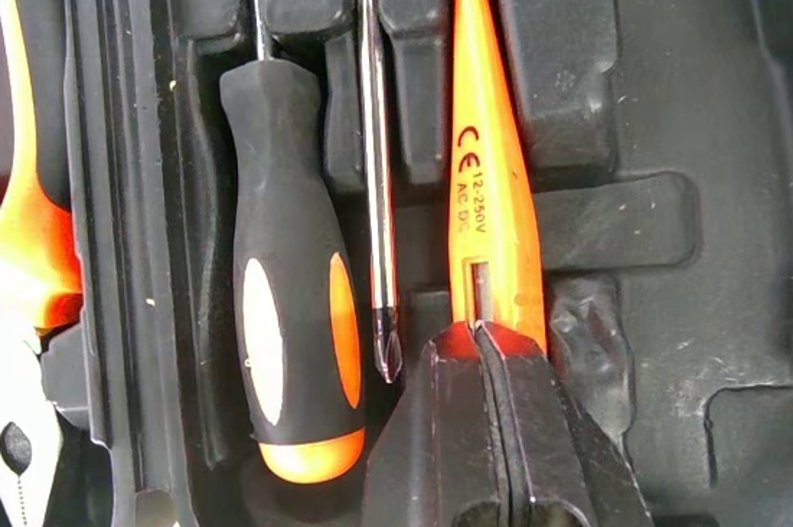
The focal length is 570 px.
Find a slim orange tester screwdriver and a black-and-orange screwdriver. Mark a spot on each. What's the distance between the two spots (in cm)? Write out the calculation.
Slim orange tester screwdriver: pixel (490, 197), depth ≈ 10.2 cm
Black-and-orange screwdriver: pixel (289, 346), depth ≈ 10.7 cm
Difference in the image plane ≈ 4.6 cm
Depth difference = 10.7 - 10.2 = 0.5 cm
Distance = √(difference in the image plane² + depth difference²) = √(4.6² + 0.5²) = 4.6 cm
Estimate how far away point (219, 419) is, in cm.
11.8
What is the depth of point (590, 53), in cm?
9.9
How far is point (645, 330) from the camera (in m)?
0.12
